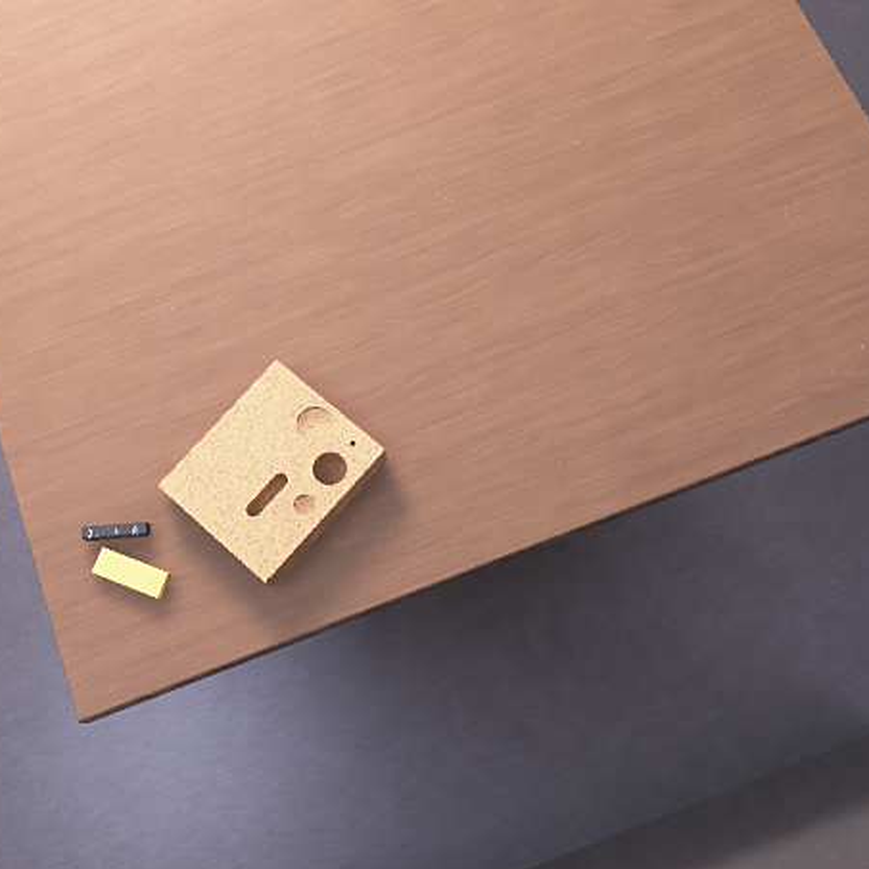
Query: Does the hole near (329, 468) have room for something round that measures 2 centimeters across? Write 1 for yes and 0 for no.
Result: 1
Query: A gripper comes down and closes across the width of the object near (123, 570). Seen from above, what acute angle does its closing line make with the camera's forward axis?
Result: About 20 degrees
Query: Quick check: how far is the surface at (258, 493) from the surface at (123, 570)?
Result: About 15 centimeters
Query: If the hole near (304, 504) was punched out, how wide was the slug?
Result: About 2 centimeters
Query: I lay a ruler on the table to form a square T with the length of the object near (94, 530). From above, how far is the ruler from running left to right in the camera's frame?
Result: About 88 degrees
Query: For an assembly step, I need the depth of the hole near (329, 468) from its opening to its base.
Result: About 3 centimeters
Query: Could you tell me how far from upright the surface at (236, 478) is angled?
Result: About 90 degrees
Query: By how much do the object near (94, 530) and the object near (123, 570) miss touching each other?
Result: About 1 centimeter
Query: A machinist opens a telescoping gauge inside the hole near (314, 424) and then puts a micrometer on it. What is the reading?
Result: About 4 centimeters
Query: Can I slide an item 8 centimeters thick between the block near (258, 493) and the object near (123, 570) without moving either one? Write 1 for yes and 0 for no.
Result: 0
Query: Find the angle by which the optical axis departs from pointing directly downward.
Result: About 18 degrees
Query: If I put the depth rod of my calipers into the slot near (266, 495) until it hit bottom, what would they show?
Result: About 2 centimeters
